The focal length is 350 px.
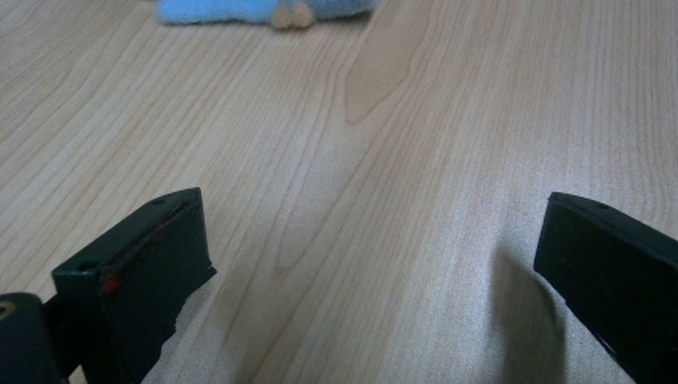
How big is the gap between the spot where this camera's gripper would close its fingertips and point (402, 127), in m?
0.04

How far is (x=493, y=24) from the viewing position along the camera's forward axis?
149mm

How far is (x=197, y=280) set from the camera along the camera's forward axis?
0.08m

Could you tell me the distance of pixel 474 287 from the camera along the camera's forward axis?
0.10 metres

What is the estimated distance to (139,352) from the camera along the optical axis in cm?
6.1

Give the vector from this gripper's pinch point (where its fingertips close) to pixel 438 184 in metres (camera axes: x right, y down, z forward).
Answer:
(0.023, -0.010, 0.000)

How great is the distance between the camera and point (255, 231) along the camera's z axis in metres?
0.11

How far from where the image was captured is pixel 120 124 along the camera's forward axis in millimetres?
136

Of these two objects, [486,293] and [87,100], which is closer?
[486,293]

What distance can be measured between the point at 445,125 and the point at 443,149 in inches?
0.41

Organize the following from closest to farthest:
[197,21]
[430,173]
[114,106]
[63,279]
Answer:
[63,279] < [430,173] < [114,106] < [197,21]

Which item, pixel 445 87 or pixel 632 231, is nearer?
pixel 632 231

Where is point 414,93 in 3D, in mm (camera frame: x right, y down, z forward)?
(29, -38, 133)

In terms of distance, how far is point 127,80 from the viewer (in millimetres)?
148

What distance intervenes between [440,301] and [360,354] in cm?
2.6

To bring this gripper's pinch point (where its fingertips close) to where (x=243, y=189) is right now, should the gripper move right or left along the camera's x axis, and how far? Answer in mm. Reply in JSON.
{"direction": "left", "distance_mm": 42}

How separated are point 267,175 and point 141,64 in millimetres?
86

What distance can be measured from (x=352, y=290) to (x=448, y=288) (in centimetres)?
2.7

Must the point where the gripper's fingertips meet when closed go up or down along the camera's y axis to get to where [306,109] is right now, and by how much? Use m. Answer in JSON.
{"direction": "up", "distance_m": 0.039}

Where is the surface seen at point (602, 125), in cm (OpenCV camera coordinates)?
(9.3, -2.4, 12.1)

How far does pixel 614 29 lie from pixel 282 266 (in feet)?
0.54

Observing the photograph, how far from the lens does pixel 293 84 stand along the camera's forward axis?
0.459ft

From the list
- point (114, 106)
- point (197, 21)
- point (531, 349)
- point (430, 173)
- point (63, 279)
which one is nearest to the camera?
point (63, 279)

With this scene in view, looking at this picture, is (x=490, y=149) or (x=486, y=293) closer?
(x=486, y=293)

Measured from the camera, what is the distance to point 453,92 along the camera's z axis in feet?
0.43

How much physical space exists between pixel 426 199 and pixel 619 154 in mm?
68

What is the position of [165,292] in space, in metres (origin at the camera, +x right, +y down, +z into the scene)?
(-0.033, 0.019, 0.067)
